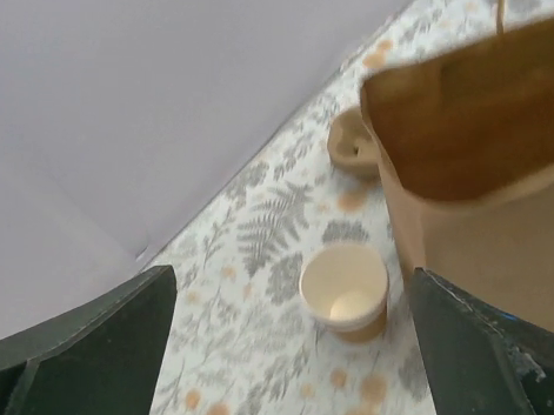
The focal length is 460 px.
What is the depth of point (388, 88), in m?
0.31
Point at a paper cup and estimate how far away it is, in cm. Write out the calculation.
Pixel: (344, 286)
Edges: (300, 289), (385, 295)
Span in the image = √((385 − 300)² + (295 − 289)²) = 85 px
Physical span ≈ 8.3 cm
Depth = focal length × physical span / span in the image = 460 × 8.3 / 85 = 44.9 cm
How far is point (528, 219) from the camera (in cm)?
25.0
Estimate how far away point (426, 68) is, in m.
0.30
